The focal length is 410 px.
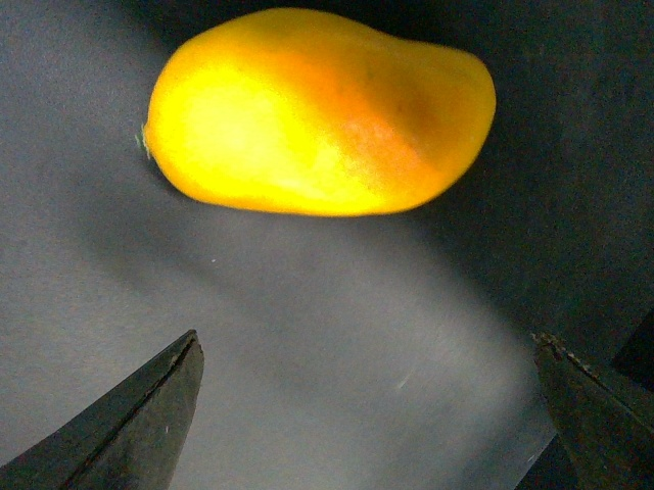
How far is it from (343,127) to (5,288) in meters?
0.128

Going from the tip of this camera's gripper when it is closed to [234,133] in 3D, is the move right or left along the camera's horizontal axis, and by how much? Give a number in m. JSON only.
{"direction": "left", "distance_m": 0.033}

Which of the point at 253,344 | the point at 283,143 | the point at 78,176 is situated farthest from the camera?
the point at 253,344

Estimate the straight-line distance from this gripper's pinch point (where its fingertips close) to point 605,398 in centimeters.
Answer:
5.1

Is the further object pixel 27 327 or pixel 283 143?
pixel 27 327

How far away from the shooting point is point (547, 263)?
23.6cm

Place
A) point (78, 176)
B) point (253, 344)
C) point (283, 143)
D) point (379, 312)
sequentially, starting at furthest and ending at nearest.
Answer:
point (379, 312), point (253, 344), point (78, 176), point (283, 143)

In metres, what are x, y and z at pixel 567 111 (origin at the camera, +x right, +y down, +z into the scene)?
(0.129, -0.075, 0.217)

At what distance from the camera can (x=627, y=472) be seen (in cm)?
7.3

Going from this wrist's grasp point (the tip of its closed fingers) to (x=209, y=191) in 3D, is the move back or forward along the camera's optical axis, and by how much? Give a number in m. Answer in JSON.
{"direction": "forward", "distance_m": 0.023}

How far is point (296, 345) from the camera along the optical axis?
187 millimetres

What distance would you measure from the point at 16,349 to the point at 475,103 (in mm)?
181

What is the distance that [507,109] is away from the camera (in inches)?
7.88

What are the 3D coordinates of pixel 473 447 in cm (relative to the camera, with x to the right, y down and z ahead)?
(8.9, 12.1, 24.6)

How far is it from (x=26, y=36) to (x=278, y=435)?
18.4 cm

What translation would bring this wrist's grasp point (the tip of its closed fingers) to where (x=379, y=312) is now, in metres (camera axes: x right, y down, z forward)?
(0.018, 0.008, 0.100)

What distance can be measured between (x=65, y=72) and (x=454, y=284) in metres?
0.188

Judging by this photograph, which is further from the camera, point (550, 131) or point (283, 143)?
point (550, 131)

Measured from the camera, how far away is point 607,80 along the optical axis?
0.729ft

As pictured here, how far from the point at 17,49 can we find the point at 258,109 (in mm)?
84

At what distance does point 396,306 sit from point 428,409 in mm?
69

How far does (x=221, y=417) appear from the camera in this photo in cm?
18.1

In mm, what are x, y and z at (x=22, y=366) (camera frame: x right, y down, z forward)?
(-111, 43, 147)

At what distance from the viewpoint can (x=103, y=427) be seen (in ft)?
0.220

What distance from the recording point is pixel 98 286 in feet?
0.492

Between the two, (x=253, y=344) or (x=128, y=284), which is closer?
(x=128, y=284)

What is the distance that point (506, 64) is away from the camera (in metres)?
0.193
